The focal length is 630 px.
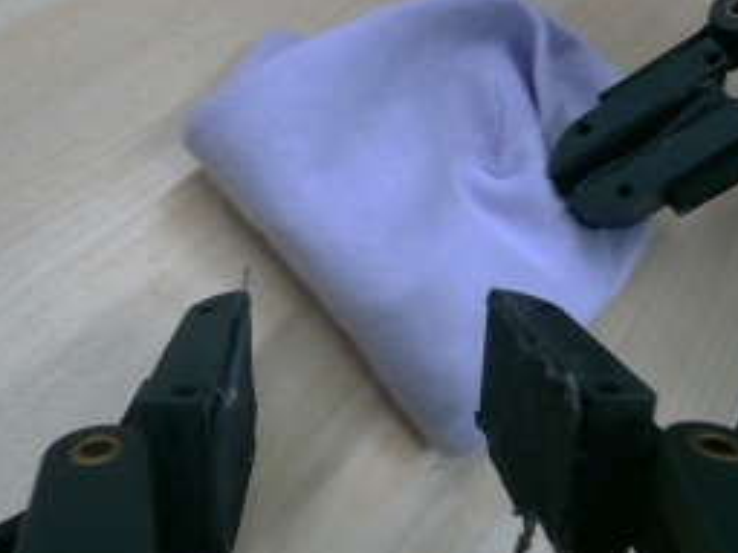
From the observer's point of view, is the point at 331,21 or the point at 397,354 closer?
the point at 397,354

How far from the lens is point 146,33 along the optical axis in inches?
5.78

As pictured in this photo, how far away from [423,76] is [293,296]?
0.056 m

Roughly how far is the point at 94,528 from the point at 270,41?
5.17 inches

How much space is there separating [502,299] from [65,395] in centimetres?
7.7

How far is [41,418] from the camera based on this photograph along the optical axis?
0.104 meters

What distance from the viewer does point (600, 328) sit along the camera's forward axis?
0.166m

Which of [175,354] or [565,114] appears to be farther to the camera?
[565,114]

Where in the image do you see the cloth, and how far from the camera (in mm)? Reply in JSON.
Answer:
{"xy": [403, 152], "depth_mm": 134}

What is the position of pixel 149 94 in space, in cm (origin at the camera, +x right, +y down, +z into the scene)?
(-5.0, -4.1, 14.0)

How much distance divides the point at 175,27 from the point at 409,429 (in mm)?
110

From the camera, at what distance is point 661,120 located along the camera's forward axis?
0.141 meters

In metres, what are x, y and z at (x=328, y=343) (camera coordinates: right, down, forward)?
(-0.009, 0.014, 0.133)

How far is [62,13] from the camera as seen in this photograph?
14.0 cm

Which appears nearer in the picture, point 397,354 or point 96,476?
point 96,476

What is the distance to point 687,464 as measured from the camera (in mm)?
63

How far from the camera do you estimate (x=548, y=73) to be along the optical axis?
159mm

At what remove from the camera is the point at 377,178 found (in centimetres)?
12.9
